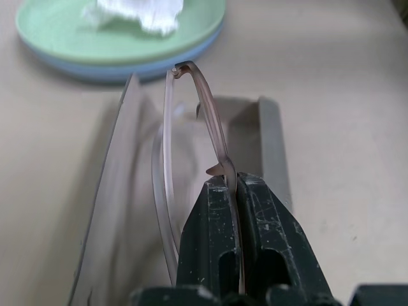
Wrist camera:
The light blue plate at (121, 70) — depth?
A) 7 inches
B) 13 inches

A) 7 inches

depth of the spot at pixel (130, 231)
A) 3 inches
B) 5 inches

B) 5 inches

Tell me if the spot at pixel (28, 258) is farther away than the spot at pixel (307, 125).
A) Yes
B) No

B) No

